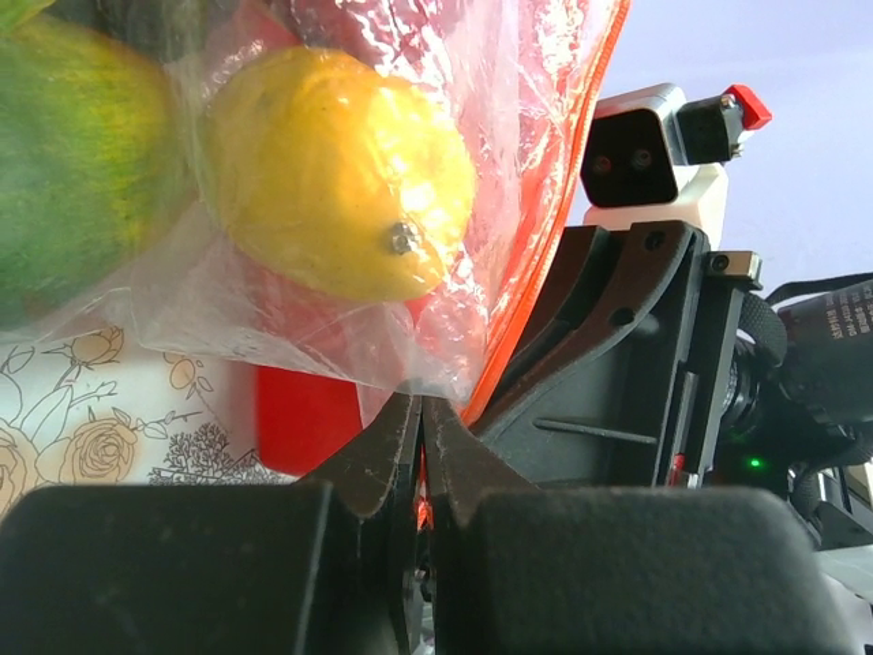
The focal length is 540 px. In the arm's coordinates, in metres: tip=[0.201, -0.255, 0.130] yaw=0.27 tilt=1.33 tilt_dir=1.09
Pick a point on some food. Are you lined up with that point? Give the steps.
Food: at (344, 173)
Going straight down, the gripper lands at: (121, 372)
Error right in the picture ~ -0.048 m (as if seen from straight overhead; perspective puts the point's pixel right of the landing spot)
Error up in the picture ~ 0.052 m
Picture right, in the arm's axes = (cos(yaw), sin(yaw)) = (cos(0.27), sin(0.27)) = (0.964, 0.267)
Picture up, in the arm's axes = (-sin(yaw), cos(yaw)) = (-0.267, 0.964)
Move = error right * picture right + error up * picture up = -0.048 * (0.964, 0.267) + 0.052 * (-0.267, 0.964) = (-0.060, 0.037) m
New position = tip + move = (0.201, -0.255) + (-0.060, 0.037) = (0.141, -0.218) m
Length of the move = sqrt((-0.060)**2 + 0.037**2) = 0.070 m
Lined up (within 0.02 m)? 0.070 >= 0.02, so no
